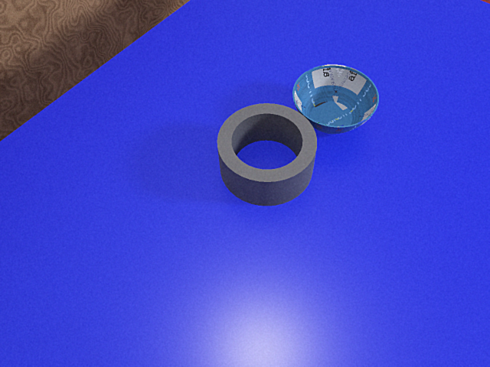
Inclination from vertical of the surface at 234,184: 0°
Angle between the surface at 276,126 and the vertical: 0°
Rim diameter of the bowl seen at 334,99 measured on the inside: 0.096 m
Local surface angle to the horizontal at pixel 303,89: 62°
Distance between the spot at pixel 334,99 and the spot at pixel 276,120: 0.104 m
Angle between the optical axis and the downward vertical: 33°
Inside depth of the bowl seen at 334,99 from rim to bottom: 0.039 m
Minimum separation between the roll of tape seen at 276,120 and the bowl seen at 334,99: 0.005 m
